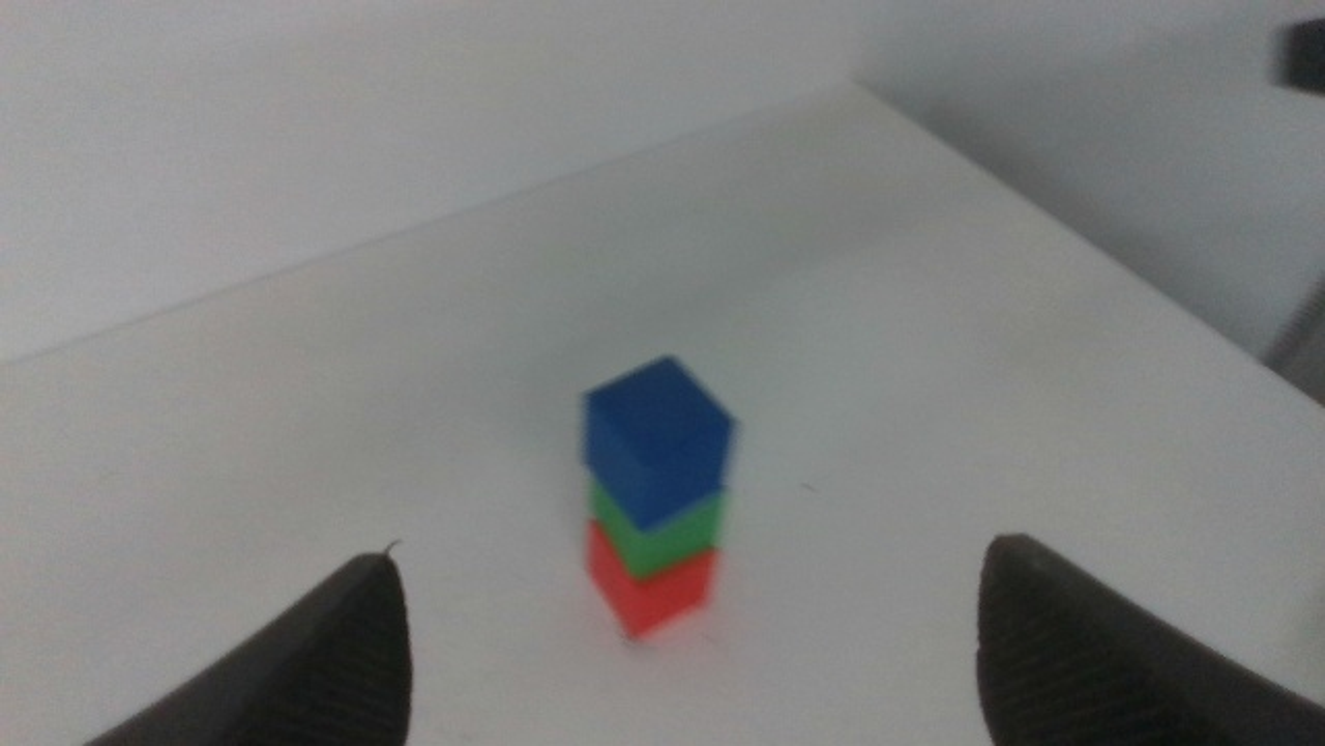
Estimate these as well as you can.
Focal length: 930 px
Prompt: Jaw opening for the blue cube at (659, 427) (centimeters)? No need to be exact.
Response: 7 cm

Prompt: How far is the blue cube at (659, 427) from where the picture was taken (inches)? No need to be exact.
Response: 16 in

